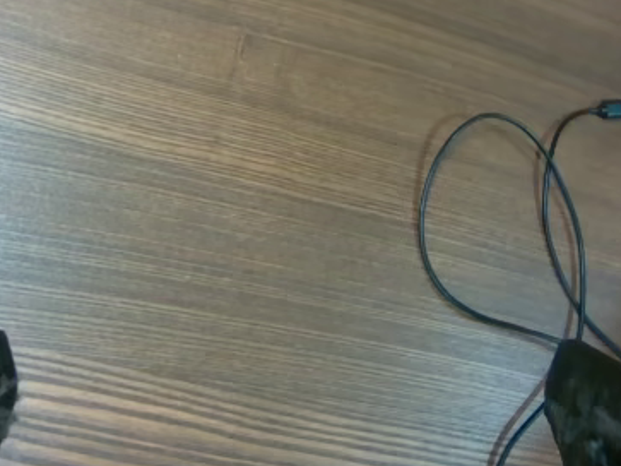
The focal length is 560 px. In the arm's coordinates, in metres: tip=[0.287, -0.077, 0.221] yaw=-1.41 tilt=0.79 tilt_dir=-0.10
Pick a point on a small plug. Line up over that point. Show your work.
Small plug: at (616, 108)
Going straight down, the gripper lands at: (179, 347)
Offset right in the image ≈ 0.333 m
Offset up in the image ≈ 0.183 m
Image right, in the arm's axes = (cos(yaw), sin(yaw)) = (cos(-1.41), sin(-1.41)) = (0.160, -0.987)
Image up, in the arm's axes = (-sin(yaw), cos(yaw)) = (0.987, 0.160)
Move = offset right × image right + offset up × image up = 0.333 × (0.160, -0.987) + 0.183 × (0.987, 0.160) = (0.234, -0.299) m
New position = tip + move = (0.287, -0.077) + (0.234, -0.299) = (0.521, -0.376) m
Distance to move = √(0.234² + (-0.299)²) = 0.380 m
Lined up before moving (within 0.02 m)? 0.380 ≥ 0.02, so no
